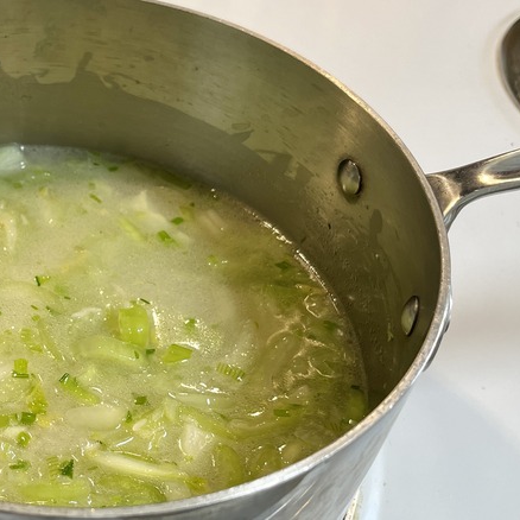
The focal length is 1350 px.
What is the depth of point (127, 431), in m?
0.424
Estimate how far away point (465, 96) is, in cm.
54.0
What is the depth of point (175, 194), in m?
0.517
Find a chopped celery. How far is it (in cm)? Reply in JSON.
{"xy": [138, 467], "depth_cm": 41.1}
